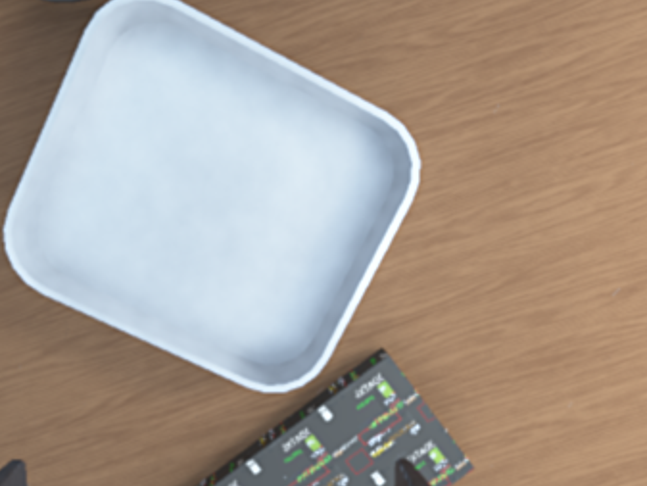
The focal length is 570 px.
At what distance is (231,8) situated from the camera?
0.43 metres

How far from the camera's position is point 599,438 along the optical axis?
50.7 centimetres

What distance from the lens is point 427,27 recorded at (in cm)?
45.0

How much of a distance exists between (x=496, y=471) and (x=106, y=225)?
1.261 feet

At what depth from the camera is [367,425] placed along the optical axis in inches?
17.75

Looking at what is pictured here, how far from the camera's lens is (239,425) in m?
0.46

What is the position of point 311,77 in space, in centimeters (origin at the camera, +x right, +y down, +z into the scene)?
(-0.9, -10.9, 38.9)

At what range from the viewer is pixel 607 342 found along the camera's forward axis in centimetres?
49.8

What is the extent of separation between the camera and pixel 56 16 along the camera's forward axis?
1.345 ft

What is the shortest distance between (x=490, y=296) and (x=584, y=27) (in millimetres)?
215

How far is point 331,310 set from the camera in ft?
1.47

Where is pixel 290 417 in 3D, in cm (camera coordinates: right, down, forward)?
(-2.7, 14.3, 45.9)

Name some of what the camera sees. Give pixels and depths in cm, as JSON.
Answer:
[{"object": "bin", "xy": [208, 194], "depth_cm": 43.5}]
